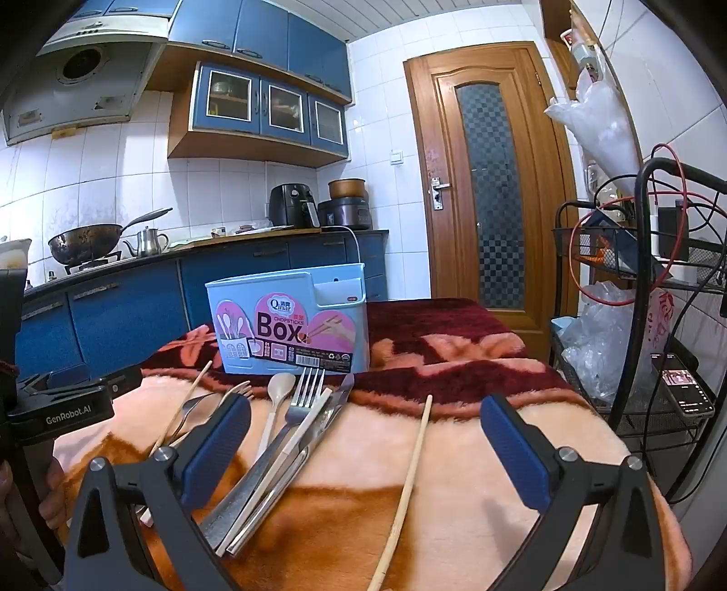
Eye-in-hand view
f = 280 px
Input: need distance the lone chopstick at pixel <406, 488> to the blue utensil box at pixel <291, 318>
[A] 8.0 inches [B] 2.6 inches [C] 1.5 inches [D] 4.6 inches
Output: A
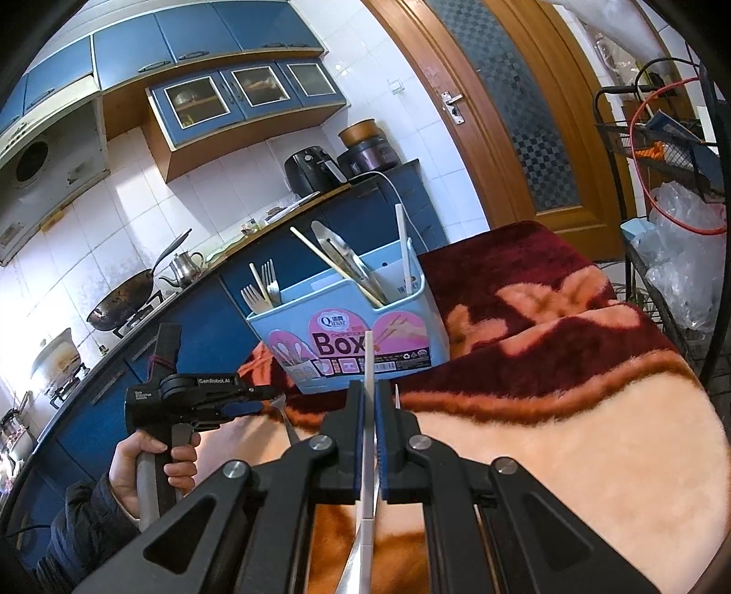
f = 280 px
Input: need distance the fork at pixel <287, 418> to the box at pixel <411, 329>
[A] 13.8 inches [B] 6.8 inches
Output: B
